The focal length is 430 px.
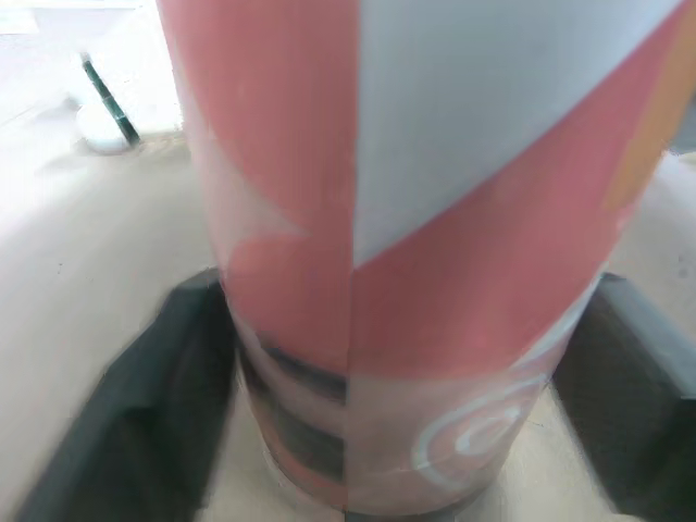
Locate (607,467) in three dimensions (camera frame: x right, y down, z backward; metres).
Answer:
(0.040, 0.033, -0.066)

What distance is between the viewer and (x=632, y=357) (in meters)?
0.060

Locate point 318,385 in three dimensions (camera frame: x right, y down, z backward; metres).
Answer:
(-0.004, 0.018, -0.058)

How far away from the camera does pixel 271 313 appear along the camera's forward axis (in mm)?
56

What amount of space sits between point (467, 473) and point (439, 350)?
1.17 inches

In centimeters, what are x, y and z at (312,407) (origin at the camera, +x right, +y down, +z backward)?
(-0.5, 2.1, -6.1)

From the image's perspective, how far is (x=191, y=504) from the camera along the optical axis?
0.213ft

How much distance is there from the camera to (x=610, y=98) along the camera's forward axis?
4.8cm

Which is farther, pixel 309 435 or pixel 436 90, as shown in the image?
pixel 309 435

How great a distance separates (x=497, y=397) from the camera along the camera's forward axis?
0.061 metres

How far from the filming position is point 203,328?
2.65 inches

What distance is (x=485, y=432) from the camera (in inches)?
2.55

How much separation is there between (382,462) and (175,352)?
3.4 cm

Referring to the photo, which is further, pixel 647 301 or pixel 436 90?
pixel 647 301

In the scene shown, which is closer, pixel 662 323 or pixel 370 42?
pixel 370 42

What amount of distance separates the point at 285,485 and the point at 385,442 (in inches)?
1.33

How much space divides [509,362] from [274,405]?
0.116 ft

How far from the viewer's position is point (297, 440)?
0.218 ft

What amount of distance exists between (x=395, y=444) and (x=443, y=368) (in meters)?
0.015

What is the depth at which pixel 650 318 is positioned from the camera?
6.3 centimetres
